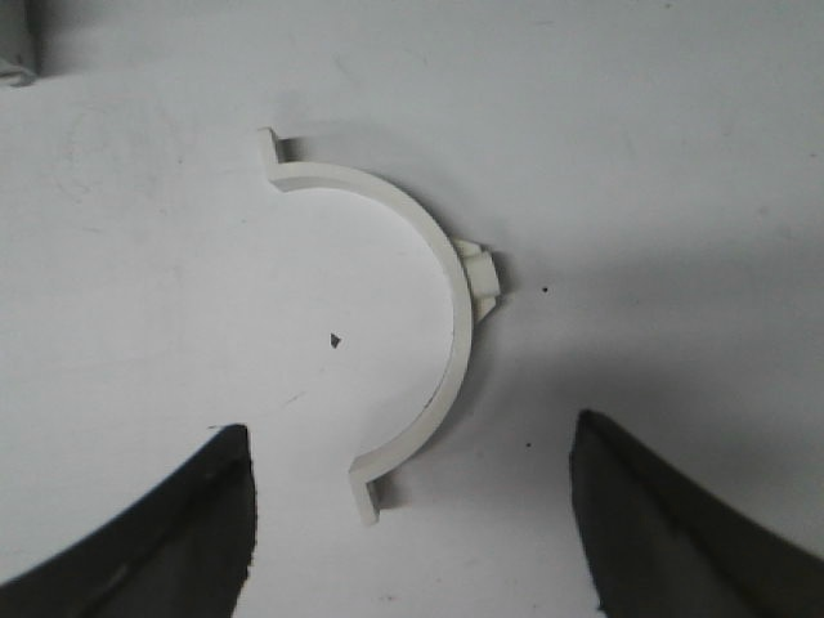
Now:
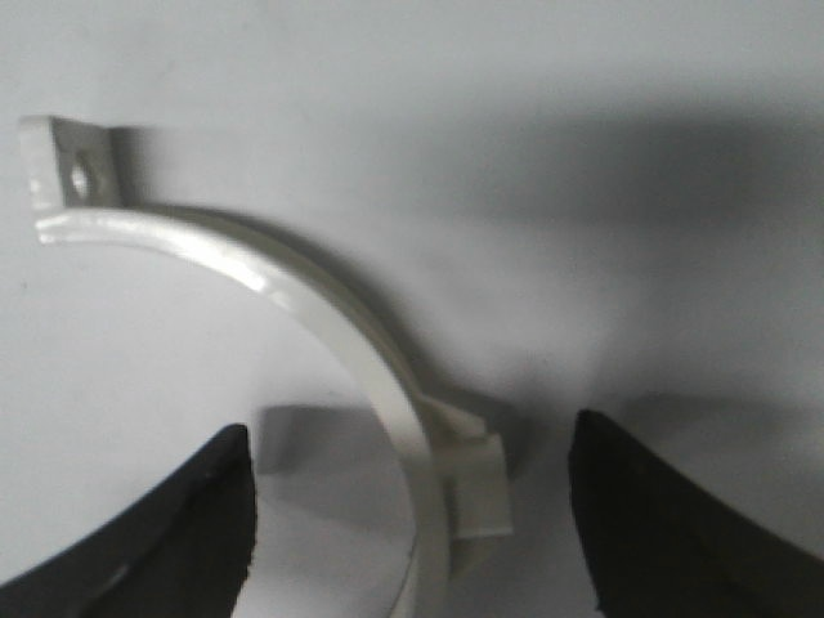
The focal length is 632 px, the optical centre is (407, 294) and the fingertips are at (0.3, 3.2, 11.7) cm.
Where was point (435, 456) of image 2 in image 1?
[459, 264]
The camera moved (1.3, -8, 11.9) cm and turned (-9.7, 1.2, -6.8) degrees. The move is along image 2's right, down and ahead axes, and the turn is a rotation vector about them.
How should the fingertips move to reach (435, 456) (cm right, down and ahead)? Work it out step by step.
Same point in image 1: (459, 264)
Lens distortion: small
Corrected for the turn = (459, 264) rotated by (9.7, -1.2, 6.8) degrees = (456, 161)
Parallax in y = 161 - 456 = -295 px
Pixels from centre = 161 - 294 = -133 px
Depth = (focal length * move down - pixels from centre * move ahead) / parallax = (632 * (-8) - (-133) * 11.9) / (-295) = (-5056 - (-1582.7)) / (-295) = -3473.3 / (-295) = 11.8 cm
Right of the camera = (x - centre x) * depth / focal length = (435 - 407) * 11.8 / 632 = 0.5 cm
Down from the camera = (y - centre y) * depth / focal length = (456 - 294) * 11.8 / 632 = 3.0 cm
Offset = (right, down, depth) - fingertips = (0.5, 3.0, 11.8) - (0.3, 3.2, 11.7) = (0.2, -0.2, 0.1) cm
Between the fingers? yes
